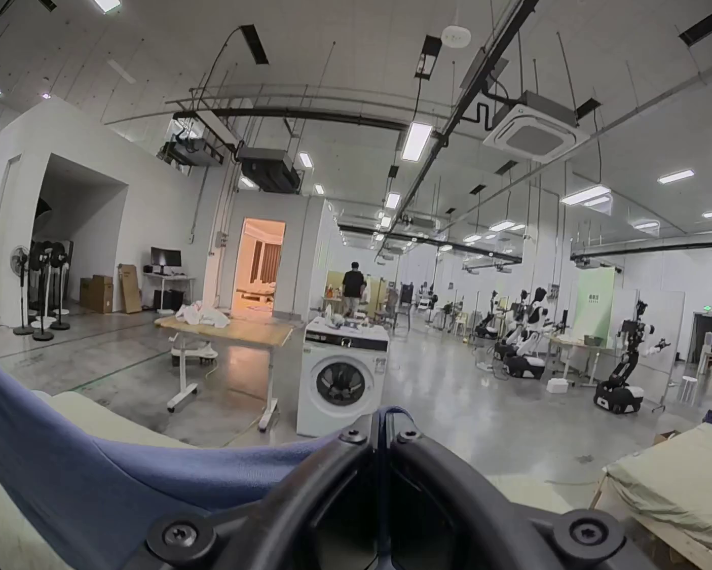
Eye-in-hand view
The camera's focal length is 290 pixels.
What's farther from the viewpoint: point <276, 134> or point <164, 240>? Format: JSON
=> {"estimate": "point <276, 134>"}
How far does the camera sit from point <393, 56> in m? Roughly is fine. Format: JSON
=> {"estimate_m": 4.2}
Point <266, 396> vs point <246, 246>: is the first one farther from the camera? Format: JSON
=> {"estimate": false}
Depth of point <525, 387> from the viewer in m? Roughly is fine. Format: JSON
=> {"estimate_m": 3.7}
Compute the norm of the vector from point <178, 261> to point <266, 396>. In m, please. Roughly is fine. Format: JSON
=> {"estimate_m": 4.4}
